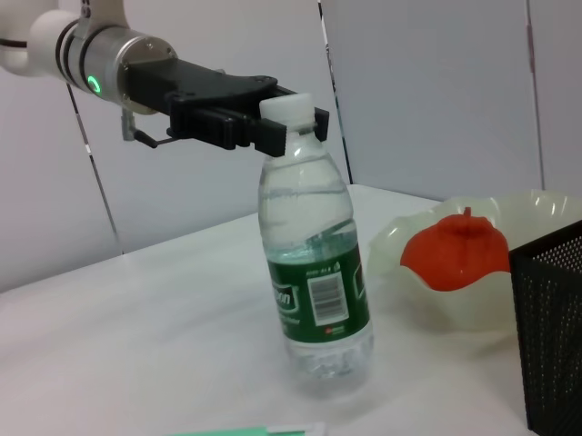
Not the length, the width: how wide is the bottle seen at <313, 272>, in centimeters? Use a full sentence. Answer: The bottle seen at <313, 272> is roughly 6.0 centimeters across.
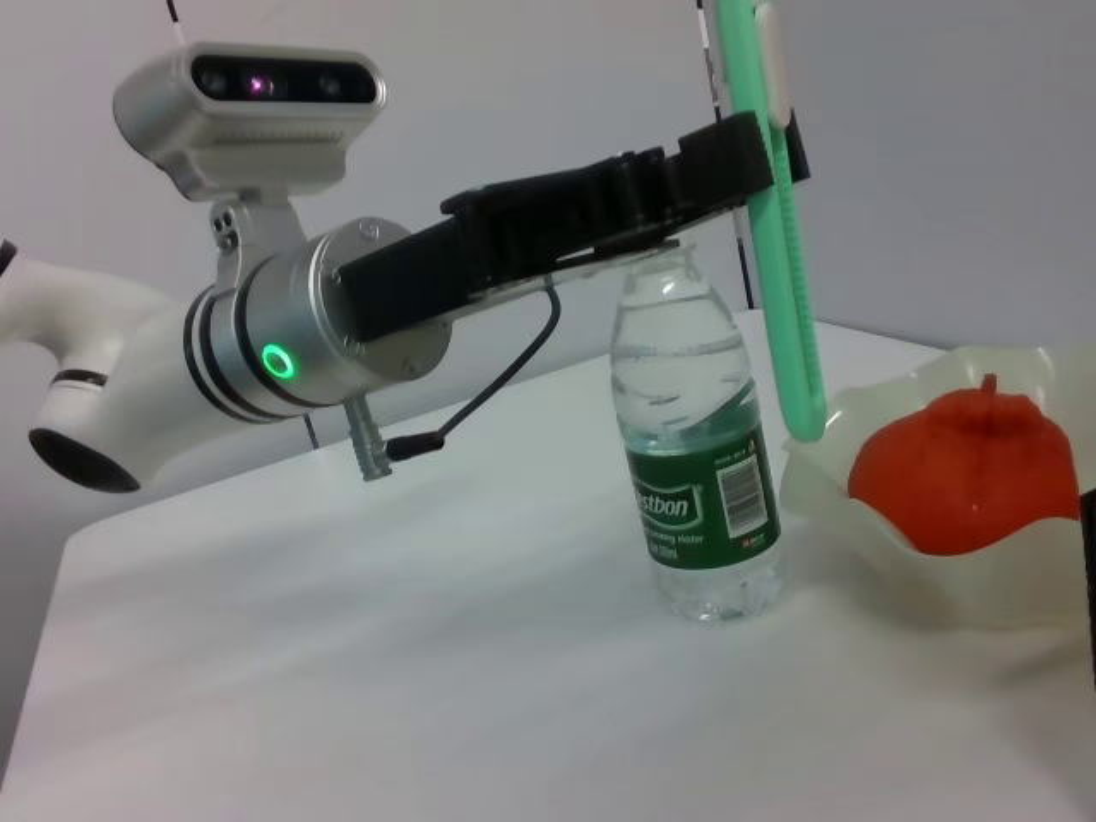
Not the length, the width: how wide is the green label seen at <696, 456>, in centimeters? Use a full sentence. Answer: The green label seen at <696, 456> is roughly 5.6 centimeters across.
